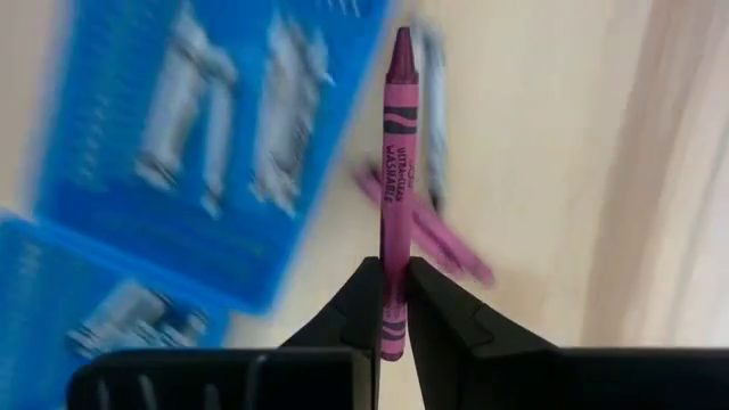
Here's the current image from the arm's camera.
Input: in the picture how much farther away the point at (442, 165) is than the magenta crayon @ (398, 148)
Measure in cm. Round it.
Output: 10
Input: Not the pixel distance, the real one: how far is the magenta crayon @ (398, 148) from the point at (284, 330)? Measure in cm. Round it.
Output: 17
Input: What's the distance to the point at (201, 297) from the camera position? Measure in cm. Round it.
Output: 16
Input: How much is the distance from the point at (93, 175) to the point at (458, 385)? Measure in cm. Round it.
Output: 18
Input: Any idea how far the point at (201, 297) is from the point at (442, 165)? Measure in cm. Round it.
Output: 13
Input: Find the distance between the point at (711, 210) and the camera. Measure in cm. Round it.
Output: 19
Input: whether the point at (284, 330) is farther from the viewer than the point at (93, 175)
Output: Yep.
